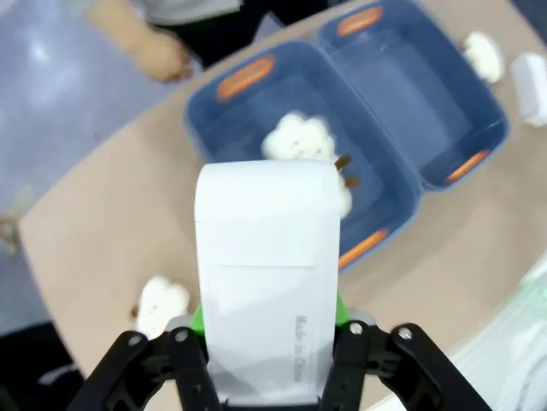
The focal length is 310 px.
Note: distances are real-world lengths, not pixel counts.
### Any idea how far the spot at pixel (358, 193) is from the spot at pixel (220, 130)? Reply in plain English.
22.2 centimeters

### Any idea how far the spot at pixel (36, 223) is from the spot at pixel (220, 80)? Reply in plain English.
41.9 centimeters

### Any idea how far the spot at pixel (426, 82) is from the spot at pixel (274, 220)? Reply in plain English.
48.8 centimeters

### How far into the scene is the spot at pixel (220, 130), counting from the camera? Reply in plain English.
Roughly 44.4 centimeters from the viewpoint.

